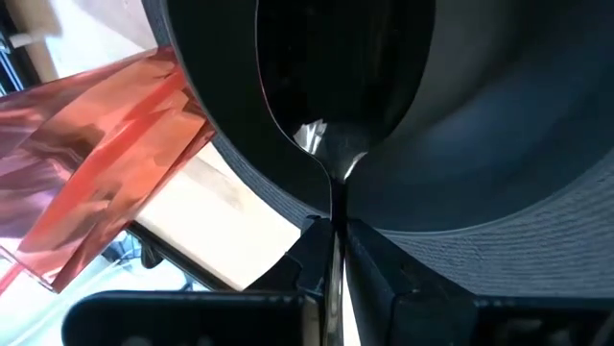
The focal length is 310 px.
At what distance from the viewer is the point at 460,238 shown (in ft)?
0.691

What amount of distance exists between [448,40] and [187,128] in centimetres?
17.4

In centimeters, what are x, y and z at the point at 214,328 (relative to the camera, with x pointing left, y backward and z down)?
(1.1, -3.7, 1.8)

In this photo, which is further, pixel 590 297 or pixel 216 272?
pixel 216 272

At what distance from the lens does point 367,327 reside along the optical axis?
81mm

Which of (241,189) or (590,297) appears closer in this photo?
(590,297)

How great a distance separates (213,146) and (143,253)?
358 mm

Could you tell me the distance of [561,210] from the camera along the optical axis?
0.170 meters

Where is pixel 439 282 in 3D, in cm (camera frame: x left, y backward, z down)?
(-2.6, -6.2, 2.2)

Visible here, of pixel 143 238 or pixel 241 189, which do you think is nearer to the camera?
pixel 241 189

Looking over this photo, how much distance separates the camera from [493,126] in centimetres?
16.4

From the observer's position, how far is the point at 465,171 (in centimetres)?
18.1

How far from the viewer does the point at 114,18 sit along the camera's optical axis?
25.7cm

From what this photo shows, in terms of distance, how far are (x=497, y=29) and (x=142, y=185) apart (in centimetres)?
21.2

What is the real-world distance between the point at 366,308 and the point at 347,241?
21 mm

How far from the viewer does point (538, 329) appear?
0.115 ft

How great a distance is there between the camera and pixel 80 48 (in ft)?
1.021

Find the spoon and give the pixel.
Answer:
(330, 125)
